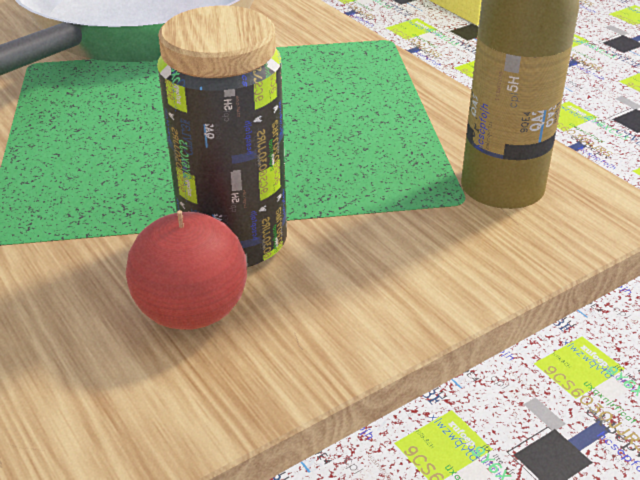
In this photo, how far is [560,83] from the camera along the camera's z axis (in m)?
0.563

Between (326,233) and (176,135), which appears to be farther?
(326,233)

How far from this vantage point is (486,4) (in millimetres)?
544

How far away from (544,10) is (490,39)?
3.8 cm

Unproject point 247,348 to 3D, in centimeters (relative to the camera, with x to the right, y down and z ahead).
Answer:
(-4.2, 6.2, 50.7)

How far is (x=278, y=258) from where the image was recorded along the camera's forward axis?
1.874 ft

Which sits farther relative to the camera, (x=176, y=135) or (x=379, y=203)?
(x=379, y=203)

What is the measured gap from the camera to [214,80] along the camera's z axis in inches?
18.76

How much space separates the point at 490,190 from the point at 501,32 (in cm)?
11.5

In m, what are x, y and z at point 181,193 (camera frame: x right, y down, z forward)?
(-0.084, -0.028, 0.533)

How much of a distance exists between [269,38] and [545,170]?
228 mm

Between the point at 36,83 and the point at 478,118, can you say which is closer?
the point at 478,118

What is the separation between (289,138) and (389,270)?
0.564ft

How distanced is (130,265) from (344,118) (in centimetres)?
27.3

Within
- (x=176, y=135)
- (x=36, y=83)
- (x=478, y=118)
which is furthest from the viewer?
(x=36, y=83)

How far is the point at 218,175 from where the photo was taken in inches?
20.07

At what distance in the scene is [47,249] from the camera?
1.901 ft

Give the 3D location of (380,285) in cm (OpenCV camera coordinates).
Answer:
(3.8, 2.8, 55.0)

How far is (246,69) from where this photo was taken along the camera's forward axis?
0.477 metres

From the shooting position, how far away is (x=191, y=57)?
1.539 ft

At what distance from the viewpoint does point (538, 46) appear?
1.762ft

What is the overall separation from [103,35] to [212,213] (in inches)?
11.86

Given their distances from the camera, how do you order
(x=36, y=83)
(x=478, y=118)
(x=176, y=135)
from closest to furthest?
1. (x=176, y=135)
2. (x=478, y=118)
3. (x=36, y=83)
